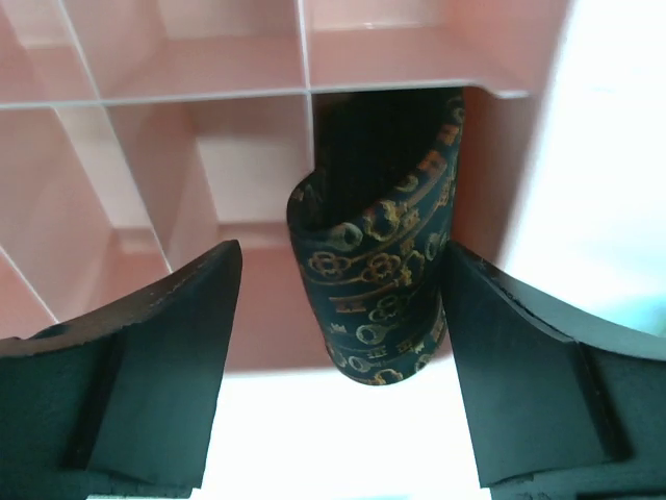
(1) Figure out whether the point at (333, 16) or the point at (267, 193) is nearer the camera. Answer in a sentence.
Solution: That's the point at (333, 16).
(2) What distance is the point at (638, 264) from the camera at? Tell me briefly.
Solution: 249 mm, roughly.
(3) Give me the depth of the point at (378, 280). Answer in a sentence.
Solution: The point at (378, 280) sits about 124 mm away.
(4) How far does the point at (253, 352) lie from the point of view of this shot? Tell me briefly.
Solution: Close to 200 mm.
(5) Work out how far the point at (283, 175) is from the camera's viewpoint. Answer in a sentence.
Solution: The camera is 205 mm from the point at (283, 175).
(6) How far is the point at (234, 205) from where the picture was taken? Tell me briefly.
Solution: Maybe 215 mm.
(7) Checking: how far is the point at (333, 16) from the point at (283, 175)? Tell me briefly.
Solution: Roughly 76 mm.
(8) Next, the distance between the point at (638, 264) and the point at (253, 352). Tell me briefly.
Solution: About 238 mm apart.
